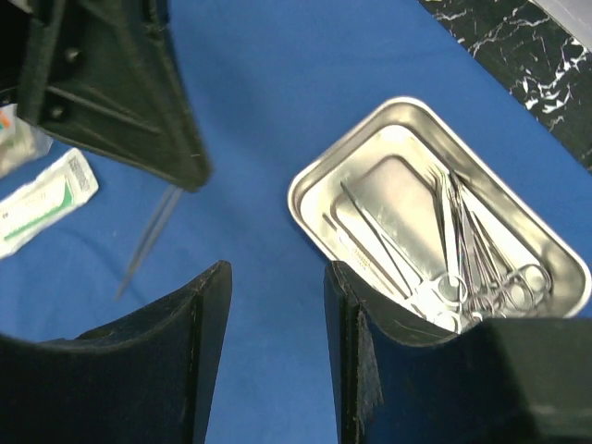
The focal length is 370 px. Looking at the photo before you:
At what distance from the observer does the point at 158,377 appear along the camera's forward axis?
0.07 metres

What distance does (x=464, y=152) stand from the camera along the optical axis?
325mm

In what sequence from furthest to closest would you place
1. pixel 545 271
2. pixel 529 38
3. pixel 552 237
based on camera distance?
pixel 529 38 → pixel 545 271 → pixel 552 237

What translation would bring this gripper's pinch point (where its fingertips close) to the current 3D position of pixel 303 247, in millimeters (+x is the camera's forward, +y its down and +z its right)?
(205, 5, 15)

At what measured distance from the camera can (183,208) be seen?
36.6cm

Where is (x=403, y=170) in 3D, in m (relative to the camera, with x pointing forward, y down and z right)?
(0.363, -0.055, 0.107)

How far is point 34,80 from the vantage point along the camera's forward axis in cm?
15.4

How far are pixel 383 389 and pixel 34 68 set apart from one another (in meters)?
0.18

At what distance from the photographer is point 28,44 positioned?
0.529 feet

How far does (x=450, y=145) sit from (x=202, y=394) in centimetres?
31.4

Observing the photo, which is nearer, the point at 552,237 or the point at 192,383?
the point at 192,383

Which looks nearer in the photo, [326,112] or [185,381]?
[185,381]

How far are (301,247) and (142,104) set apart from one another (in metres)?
0.21

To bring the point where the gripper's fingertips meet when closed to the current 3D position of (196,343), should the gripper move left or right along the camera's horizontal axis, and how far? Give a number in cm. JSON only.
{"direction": "left", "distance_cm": 1.8}

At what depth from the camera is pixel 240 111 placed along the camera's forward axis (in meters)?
0.38

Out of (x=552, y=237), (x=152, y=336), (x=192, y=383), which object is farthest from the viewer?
(x=552, y=237)

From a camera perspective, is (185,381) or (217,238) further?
(217,238)

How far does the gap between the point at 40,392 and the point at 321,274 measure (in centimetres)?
31.4

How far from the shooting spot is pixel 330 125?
0.37 meters

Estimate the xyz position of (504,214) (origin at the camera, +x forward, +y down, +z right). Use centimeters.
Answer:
(34.1, -1.1, 19.6)

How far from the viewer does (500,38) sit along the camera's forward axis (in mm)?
385

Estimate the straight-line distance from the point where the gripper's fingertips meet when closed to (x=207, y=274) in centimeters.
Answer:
3.5

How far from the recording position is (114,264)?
0.36m

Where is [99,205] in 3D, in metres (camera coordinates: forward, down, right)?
(0.370, -0.020, -0.202)

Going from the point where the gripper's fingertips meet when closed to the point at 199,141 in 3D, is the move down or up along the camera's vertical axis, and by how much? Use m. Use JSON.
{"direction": "up", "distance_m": 0.061}

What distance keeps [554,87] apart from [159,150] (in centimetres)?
40.2

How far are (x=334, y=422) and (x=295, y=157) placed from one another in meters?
0.25
